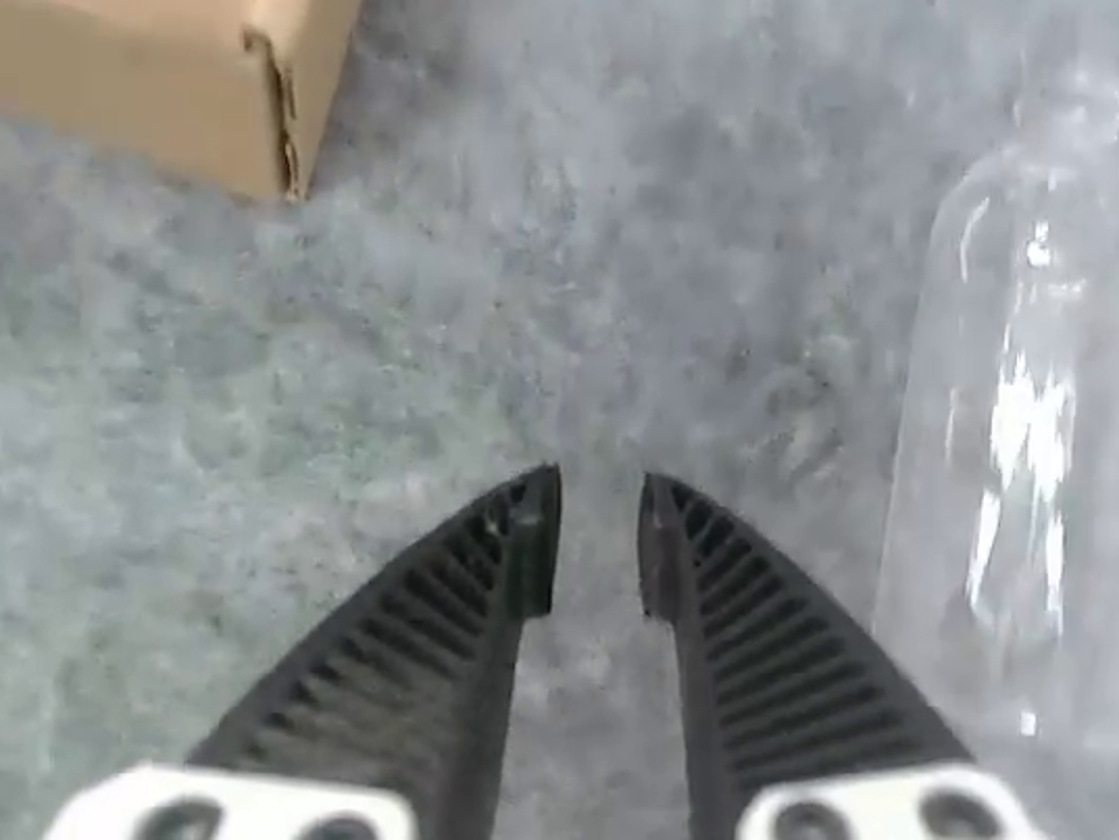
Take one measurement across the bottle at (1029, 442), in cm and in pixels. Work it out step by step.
True size ≈ 12.8 cm
Endpoints: (1014, 735), (1048, 79)
Apparent size = √((1048 - 1014)² + (735 - 79)²) = 657 px
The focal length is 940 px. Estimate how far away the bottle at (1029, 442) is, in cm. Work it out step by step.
Distance = focal length · true size / apparent size = 940 · 12.8 / 657 = 18.3 cm
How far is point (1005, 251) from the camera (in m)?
0.18
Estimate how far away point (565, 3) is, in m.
0.17
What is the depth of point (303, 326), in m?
0.14
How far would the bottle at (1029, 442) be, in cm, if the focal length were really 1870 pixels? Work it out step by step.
Distance = focal length · true size / apparent size = 1870 · 12.8 / 657 = 36.4 cm
